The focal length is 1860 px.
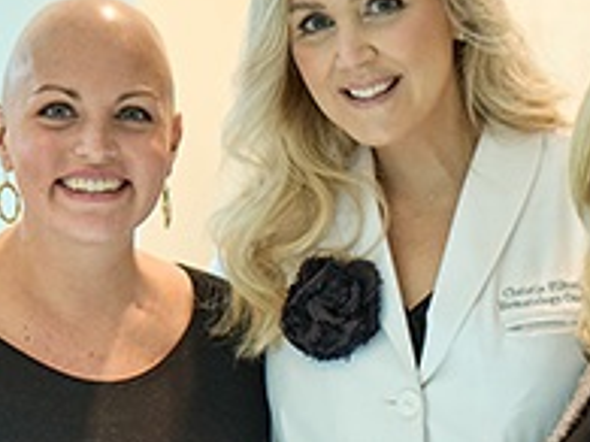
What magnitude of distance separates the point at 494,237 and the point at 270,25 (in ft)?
1.16

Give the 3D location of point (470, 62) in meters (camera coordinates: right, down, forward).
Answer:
(0.20, -0.19, 2.19)

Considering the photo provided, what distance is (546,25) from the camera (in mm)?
4819

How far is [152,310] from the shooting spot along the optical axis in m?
2.01

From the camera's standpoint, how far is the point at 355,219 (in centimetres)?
219

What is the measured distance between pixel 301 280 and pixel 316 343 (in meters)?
0.09

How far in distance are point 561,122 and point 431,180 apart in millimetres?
167

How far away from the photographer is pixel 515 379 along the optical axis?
6.78ft

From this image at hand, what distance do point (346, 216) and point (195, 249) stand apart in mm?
2737

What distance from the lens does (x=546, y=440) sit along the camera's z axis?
2027 mm

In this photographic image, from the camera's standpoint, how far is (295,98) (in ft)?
7.33

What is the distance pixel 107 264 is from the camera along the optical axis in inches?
76.8

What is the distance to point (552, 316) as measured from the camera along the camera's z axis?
2102 mm

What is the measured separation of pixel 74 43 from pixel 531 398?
0.64 meters

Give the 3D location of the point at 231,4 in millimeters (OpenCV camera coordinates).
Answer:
(-174, -588, 5048)

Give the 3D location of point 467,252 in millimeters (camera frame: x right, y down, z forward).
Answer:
(191, 35, 2104)

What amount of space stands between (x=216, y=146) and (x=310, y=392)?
2946mm

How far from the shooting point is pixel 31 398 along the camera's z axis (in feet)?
6.06
